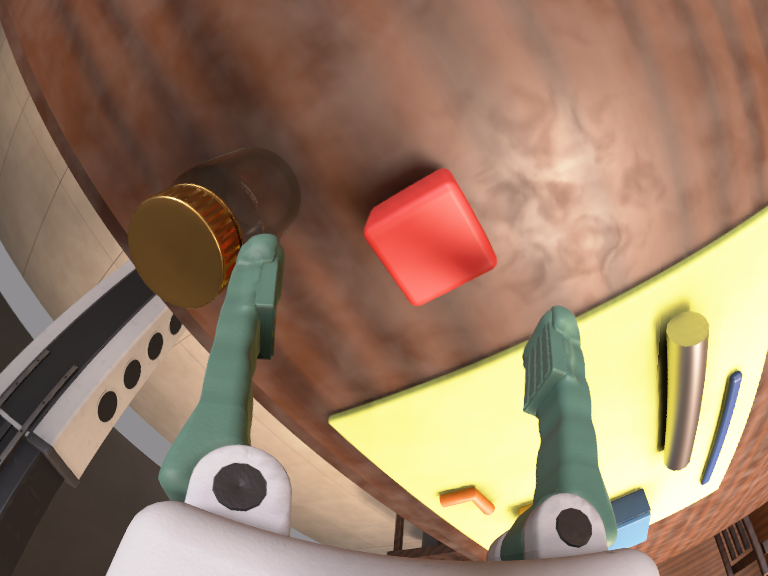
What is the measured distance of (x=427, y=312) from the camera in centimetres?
23.4

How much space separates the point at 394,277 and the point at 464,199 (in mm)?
52

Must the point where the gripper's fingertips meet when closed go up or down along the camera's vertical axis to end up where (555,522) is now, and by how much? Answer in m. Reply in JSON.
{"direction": "down", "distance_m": 0.041}

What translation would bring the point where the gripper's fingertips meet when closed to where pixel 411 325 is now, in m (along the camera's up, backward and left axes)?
(-0.021, -0.105, -0.007)

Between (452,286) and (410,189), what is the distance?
55mm

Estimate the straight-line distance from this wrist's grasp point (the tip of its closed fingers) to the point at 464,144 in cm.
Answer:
9.9

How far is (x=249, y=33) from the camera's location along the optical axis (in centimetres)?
15.2

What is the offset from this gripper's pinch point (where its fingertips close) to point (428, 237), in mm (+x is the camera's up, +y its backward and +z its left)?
(29, -30, -10)

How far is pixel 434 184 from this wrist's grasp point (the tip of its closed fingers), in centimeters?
6.0

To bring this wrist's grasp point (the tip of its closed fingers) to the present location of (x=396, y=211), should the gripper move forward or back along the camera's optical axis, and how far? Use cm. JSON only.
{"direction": "forward", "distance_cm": 2.7}

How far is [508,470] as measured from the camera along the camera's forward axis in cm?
31.1

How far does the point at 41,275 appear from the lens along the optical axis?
49.74 inches

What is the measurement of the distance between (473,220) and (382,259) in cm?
4.8

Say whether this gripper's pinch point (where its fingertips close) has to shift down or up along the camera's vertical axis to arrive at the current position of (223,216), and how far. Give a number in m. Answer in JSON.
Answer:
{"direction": "up", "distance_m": 0.033}

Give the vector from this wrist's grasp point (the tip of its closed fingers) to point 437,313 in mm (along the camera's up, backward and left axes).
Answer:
(-12, -98, -24)

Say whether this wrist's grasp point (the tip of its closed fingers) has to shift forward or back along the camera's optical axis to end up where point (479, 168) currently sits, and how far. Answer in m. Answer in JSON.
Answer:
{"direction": "forward", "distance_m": 0.048}

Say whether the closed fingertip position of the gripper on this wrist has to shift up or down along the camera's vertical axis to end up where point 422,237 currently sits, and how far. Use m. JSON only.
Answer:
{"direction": "up", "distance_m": 0.029}

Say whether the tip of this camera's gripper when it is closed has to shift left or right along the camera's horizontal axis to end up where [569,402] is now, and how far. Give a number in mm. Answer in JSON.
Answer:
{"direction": "right", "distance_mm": 43}

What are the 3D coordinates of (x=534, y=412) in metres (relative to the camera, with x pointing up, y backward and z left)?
(-0.043, -0.108, -0.051)

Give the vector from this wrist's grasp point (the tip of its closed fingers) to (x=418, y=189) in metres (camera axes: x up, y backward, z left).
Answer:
(0.054, -0.034, -0.006)
